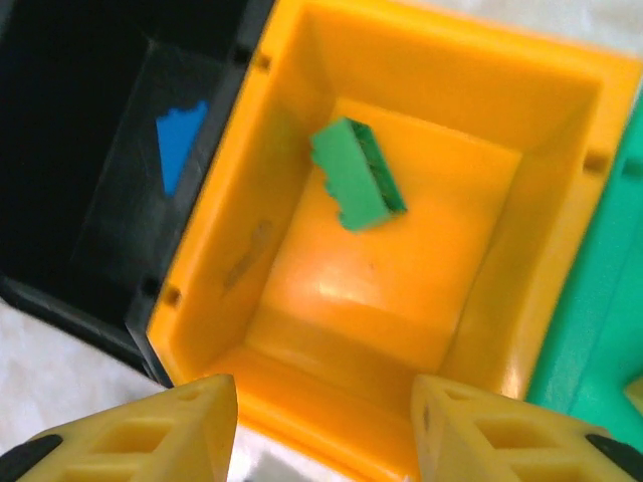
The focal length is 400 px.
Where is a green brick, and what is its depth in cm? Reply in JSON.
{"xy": [357, 173], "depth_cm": 17.4}
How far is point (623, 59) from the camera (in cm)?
11.8
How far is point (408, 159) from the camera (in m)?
0.20
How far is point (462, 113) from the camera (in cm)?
17.4
